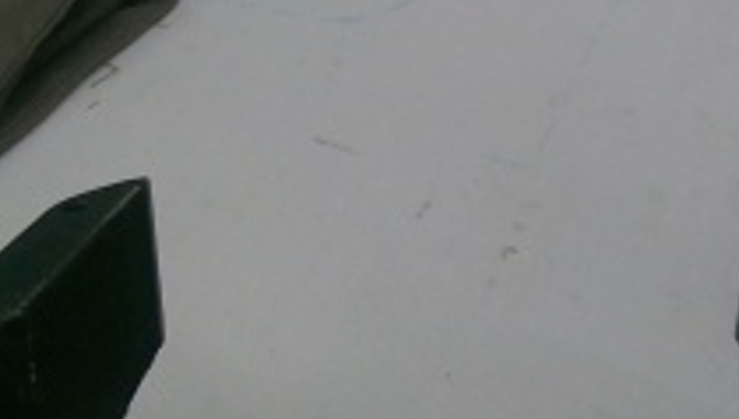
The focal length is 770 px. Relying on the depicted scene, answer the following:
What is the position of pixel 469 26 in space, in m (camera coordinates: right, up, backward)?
(0.037, 0.068, -0.283)

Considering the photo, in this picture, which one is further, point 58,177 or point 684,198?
point 58,177

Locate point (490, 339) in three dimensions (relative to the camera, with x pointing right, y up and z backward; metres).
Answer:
(0.029, -0.031, -0.185)

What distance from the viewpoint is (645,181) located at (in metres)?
0.218

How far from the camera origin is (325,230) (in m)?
0.215

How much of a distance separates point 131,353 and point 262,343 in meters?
0.100

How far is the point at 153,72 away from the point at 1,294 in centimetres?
22.0

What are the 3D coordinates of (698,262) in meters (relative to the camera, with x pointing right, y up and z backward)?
(0.085, -0.013, -0.196)

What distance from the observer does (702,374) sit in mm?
174

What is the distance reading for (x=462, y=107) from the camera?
0.249 metres

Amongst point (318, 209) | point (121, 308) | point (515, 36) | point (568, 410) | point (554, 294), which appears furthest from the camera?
point (515, 36)

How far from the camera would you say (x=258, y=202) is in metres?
0.225

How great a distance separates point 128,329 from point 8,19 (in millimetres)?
250

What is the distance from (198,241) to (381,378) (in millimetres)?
69

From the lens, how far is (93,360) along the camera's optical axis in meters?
0.082

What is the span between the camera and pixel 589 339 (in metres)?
0.183

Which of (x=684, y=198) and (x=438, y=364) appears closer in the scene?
(x=438, y=364)

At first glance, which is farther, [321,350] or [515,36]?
[515,36]

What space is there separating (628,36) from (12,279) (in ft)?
0.796

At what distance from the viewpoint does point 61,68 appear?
27.7 cm

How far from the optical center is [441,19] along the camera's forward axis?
28.8 cm

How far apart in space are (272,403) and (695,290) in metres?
0.107

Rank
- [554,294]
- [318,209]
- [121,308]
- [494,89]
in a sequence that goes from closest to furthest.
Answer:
[121,308] < [554,294] < [318,209] < [494,89]
